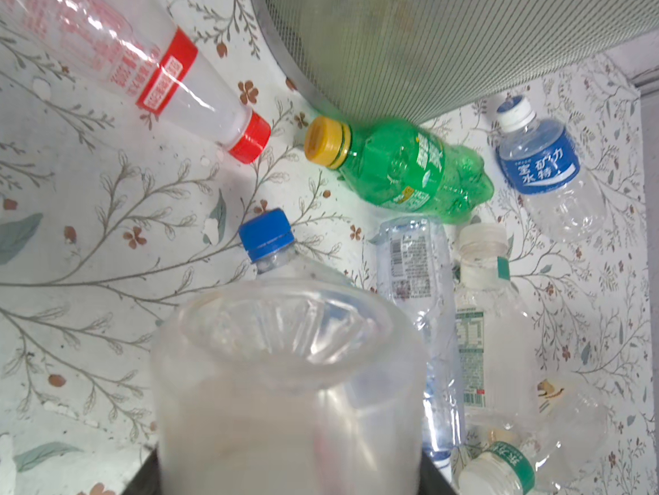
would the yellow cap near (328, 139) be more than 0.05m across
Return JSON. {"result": false}
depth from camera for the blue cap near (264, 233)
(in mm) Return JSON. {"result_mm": 214}
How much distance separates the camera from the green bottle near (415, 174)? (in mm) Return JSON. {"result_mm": 265}
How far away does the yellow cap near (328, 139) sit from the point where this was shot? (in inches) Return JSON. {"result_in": 9.6}
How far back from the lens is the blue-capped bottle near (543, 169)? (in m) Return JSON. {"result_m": 0.376}
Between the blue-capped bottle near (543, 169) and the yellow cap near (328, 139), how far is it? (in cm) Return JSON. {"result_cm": 26.0}
